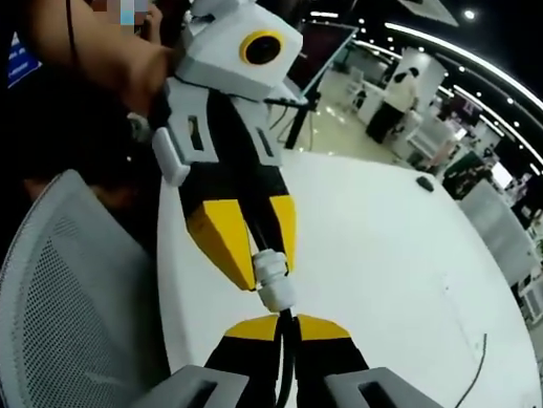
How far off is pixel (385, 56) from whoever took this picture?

4.186 m

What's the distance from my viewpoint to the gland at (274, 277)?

0.108 m

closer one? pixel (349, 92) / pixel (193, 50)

pixel (193, 50)

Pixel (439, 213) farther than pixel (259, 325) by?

0.575 m

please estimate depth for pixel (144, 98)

0.129 m

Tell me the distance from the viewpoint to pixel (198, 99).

0.121 m

